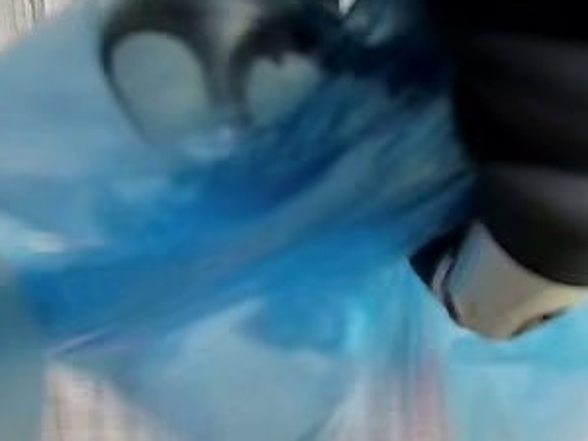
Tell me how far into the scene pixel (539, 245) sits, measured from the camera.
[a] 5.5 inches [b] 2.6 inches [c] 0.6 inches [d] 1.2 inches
b
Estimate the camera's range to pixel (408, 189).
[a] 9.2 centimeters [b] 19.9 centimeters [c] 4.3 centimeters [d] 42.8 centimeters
a
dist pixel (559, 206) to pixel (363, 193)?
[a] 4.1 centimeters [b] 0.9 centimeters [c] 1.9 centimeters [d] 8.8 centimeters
a
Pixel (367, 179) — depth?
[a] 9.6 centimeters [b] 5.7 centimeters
a
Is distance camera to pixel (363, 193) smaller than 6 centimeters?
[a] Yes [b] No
b
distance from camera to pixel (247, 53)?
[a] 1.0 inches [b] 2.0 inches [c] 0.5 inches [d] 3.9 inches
d
